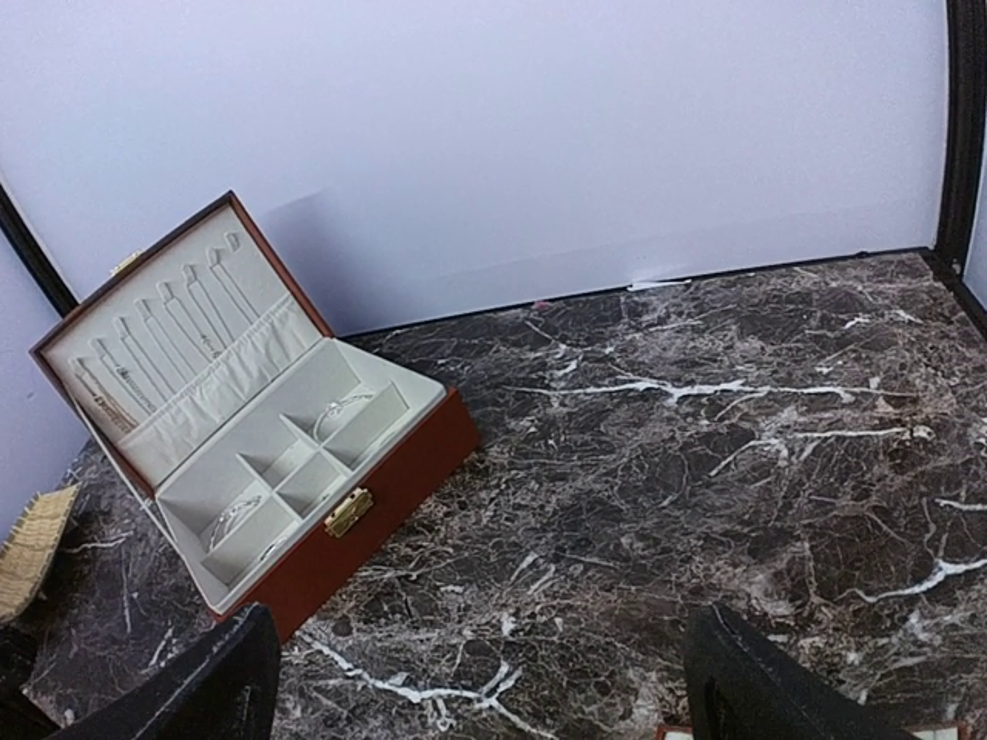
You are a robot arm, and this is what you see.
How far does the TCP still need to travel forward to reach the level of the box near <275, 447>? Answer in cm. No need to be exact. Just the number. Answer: 32
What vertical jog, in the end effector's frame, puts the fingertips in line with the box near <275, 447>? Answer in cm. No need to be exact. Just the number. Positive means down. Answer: 18
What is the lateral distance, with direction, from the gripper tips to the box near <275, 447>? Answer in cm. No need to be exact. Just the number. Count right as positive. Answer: -19
